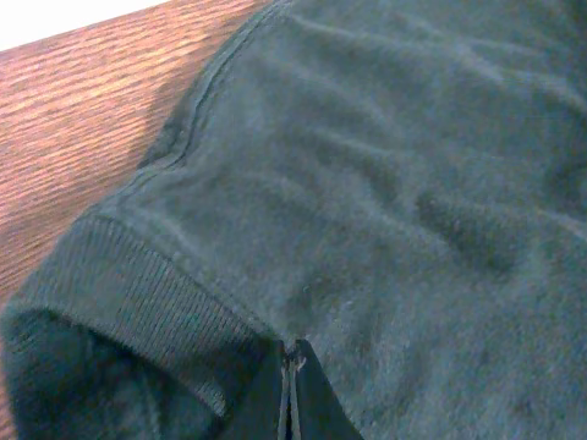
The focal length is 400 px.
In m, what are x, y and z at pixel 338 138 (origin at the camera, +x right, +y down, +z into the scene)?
(0.014, -0.026, 0.127)

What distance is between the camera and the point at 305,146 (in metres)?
0.12

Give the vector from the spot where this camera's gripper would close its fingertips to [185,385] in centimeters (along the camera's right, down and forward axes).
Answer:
(-2.6, 0.7, 0.2)

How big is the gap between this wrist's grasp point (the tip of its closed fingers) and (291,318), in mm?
12

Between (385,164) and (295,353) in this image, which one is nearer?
(295,353)

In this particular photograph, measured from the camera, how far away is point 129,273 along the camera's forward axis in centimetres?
9.5

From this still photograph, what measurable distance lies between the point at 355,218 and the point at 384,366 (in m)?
0.04

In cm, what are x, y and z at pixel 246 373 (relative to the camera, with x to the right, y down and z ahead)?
(-1.2, 3.9, 10.0)

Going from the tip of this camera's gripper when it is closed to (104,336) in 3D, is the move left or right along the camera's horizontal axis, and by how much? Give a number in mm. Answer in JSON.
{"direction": "left", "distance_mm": 45}

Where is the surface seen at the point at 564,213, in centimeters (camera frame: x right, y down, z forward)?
(9.4, -0.2, 13.7)

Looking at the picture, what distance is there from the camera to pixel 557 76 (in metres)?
0.16

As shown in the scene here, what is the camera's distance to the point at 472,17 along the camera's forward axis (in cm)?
15.9

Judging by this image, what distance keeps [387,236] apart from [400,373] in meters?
0.04

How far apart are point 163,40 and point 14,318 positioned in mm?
93

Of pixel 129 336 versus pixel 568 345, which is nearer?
pixel 129 336

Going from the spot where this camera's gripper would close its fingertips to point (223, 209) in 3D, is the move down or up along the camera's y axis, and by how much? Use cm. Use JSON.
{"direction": "up", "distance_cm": 3.7}

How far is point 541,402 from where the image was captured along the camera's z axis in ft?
0.37

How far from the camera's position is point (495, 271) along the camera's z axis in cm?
12.2

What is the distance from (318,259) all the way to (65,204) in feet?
0.23

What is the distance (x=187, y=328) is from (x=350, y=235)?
5.2 cm

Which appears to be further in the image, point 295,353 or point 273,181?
point 273,181

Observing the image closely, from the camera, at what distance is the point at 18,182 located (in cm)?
10.4

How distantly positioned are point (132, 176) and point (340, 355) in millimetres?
74

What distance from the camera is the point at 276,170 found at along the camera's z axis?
0.388 ft

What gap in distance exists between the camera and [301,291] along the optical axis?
0.353 feet
